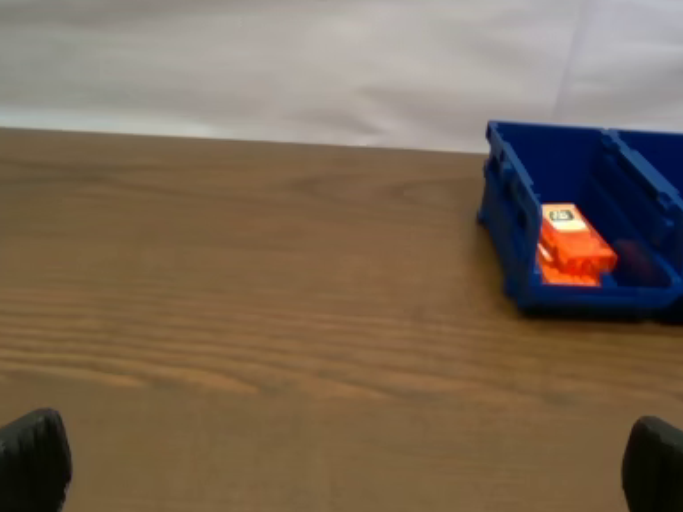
What translation vector, in metres, points from the camera to the orange candy? Axes: x right, y down, z forward.
(0.161, 0.005, 0.386)
